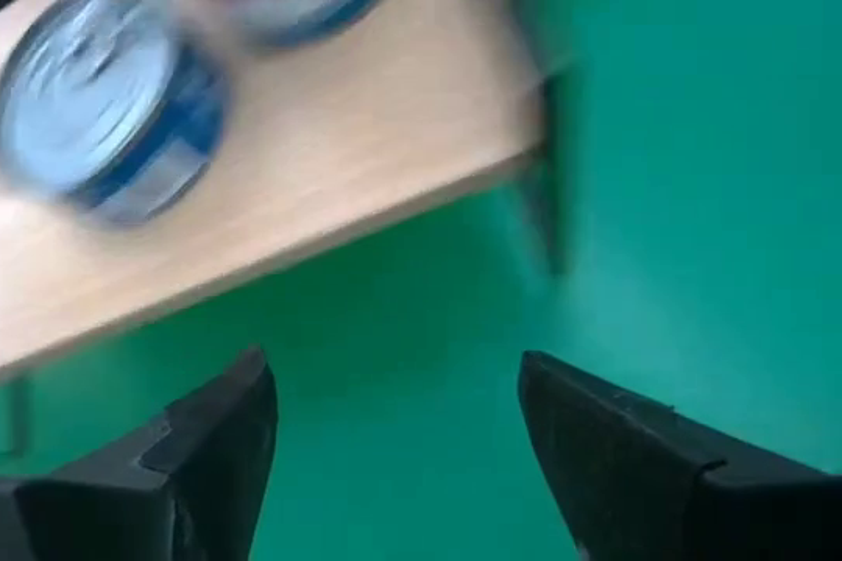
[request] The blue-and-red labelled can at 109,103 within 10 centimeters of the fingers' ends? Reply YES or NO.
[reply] NO.
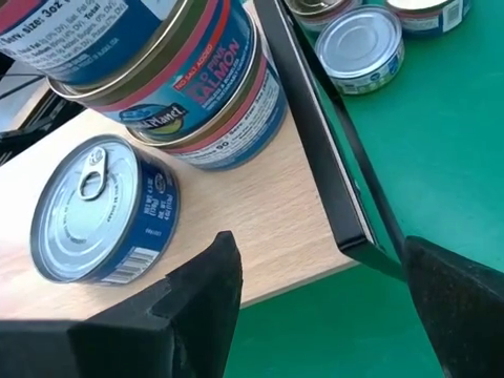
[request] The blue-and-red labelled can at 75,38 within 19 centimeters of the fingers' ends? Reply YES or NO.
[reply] YES.
